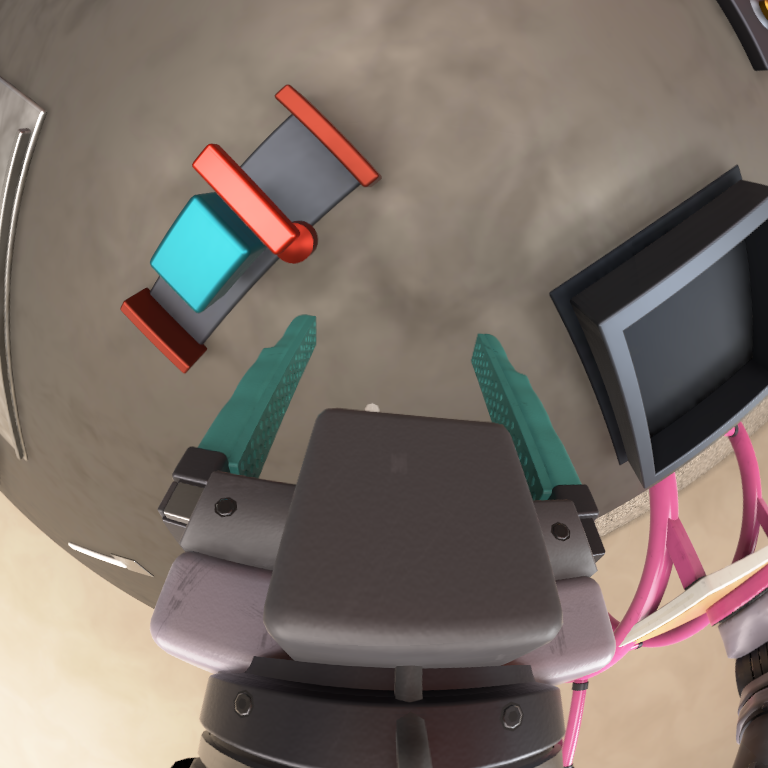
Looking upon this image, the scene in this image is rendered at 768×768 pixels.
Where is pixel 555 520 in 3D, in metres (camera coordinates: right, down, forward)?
(0.036, 0.029, 0.060)

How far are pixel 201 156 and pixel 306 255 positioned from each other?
57 millimetres

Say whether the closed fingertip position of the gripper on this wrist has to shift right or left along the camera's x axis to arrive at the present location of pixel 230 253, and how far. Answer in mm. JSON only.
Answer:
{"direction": "left", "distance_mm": 78}

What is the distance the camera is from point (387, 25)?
0.345ft

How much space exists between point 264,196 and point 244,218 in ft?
0.035

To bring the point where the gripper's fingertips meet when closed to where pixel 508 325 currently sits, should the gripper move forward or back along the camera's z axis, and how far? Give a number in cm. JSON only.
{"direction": "forward", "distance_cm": 3.8}

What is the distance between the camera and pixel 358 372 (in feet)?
0.757

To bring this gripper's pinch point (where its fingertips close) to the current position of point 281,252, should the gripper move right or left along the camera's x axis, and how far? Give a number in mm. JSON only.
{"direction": "left", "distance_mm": 43}

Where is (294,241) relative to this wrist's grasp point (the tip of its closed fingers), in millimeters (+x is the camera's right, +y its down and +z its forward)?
(-39, -29, -56)

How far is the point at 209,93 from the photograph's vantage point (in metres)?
0.125

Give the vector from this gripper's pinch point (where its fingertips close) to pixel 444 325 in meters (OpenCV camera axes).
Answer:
(0.032, -0.014, 0.041)

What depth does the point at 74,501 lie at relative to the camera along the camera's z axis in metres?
0.420

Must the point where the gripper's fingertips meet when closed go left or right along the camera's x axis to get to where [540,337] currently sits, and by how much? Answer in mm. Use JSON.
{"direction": "right", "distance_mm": 100}

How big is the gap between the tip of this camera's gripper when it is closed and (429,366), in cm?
6.4

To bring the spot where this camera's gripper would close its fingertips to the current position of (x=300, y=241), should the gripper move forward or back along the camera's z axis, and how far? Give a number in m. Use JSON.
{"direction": "back", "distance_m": 0.055}

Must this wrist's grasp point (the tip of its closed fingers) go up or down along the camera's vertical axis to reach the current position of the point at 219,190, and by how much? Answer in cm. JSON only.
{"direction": "up", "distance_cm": 4.6}

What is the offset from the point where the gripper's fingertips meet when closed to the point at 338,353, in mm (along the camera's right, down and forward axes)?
(-37, 3, 56)

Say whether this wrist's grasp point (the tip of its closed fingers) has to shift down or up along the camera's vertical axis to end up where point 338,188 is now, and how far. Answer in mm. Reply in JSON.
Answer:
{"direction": "up", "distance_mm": 84}

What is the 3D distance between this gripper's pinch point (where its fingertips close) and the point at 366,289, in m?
0.049

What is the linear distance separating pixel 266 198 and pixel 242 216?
11 mm
